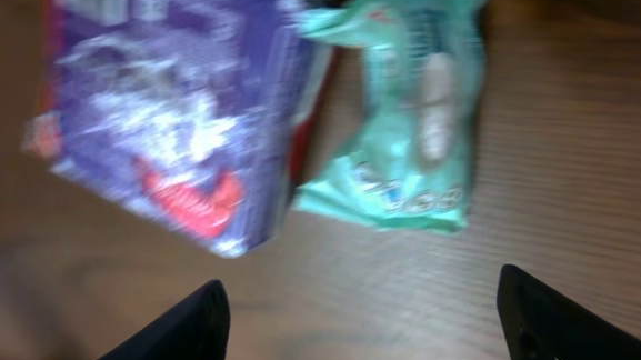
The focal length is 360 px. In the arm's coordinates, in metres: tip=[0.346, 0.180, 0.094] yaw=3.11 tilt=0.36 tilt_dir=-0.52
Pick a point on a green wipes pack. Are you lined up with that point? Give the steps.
Green wipes pack: at (393, 183)
Where the gripper would land: (400, 217)
Offset right in the image ≈ -0.003 m
Offset up in the image ≈ 0.016 m
Image right, in the arm's axes = (cos(yaw), sin(yaw)) = (cos(3.11), sin(3.11)) = (-1.000, 0.032)
Image up, in the arm's axes = (-sin(yaw), cos(yaw)) = (-0.032, -1.000)
Move = offset right × image right + offset up × image up = -0.003 × (-1.000, 0.032) + 0.016 × (-0.032, -1.000) = (0.002, -0.016) m
New position = tip + move = (0.346, 0.180) + (0.002, -0.016) = (0.348, 0.164) m
Distance to move = √(0.002² + (-0.016)²) = 0.016 m
Lined up (within 0.02 m)? 0.016 < 0.02, so yes
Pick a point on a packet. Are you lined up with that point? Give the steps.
Packet: at (186, 70)
Where the gripper would land: (400, 217)
Offset right in the image ≈ -0.084 m
Offset up in the image ≈ 0.060 m
Image right, in the arm's axes = (cos(yaw), sin(yaw)) = (cos(3.11), sin(3.11)) = (-1.000, 0.032)
Image up, in the arm's axes = (-sin(yaw), cos(yaw)) = (-0.032, -1.000)
Move = offset right × image right + offset up × image up = -0.084 × (-1.000, 0.032) + 0.060 × (-0.032, -1.000) = (0.082, -0.063) m
New position = tip + move = (0.346, 0.180) + (0.082, -0.063) = (0.428, 0.117) m
Distance to move = √(0.082² + (-0.063)²) = 0.103 m
Lined up (within 0.02 m)? 0.103 ≥ 0.02, so no
